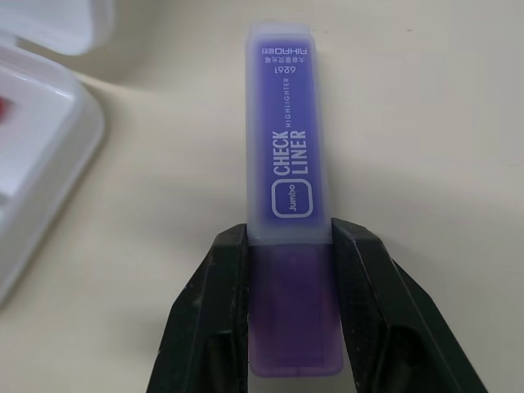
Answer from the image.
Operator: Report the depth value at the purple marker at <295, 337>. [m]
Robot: 0.084 metres.
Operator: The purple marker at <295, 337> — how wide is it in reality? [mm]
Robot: 22 millimetres.
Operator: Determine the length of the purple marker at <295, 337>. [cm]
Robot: 10.6 centimetres.
